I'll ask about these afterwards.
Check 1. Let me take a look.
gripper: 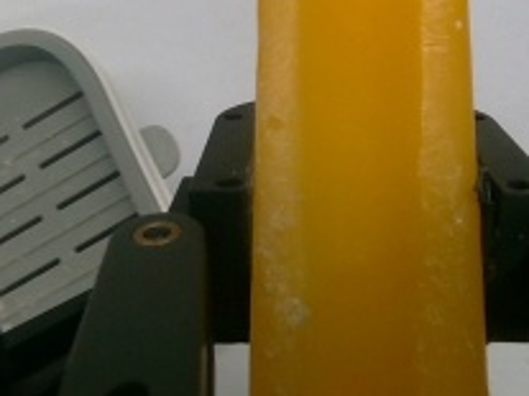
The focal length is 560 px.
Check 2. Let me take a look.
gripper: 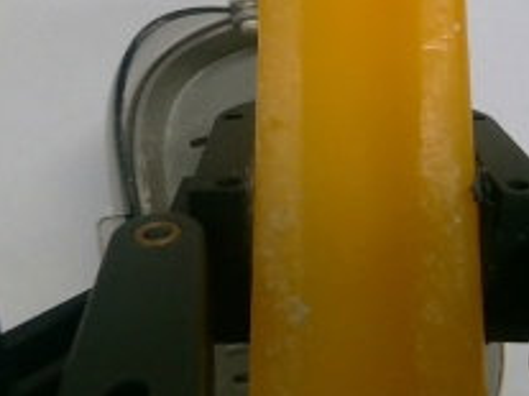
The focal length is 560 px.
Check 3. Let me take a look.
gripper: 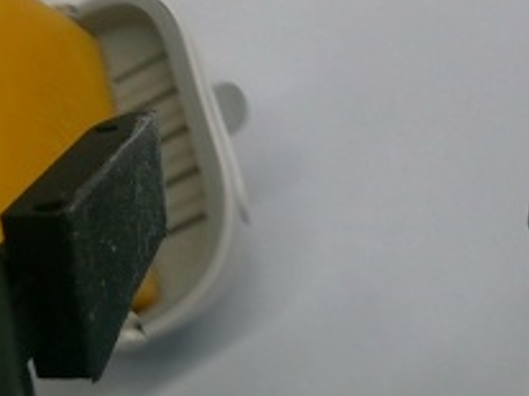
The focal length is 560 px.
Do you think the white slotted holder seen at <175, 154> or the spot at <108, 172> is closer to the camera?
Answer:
the spot at <108, 172>
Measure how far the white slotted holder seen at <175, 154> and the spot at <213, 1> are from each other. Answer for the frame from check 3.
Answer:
about 11.2 centimetres
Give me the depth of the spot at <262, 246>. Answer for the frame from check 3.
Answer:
about 23.0 centimetres
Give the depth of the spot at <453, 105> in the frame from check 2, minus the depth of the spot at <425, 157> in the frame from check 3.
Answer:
-16.8 centimetres
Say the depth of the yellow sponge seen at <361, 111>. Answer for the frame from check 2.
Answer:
about 8.2 centimetres
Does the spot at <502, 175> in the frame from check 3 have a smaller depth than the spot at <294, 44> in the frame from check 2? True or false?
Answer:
false
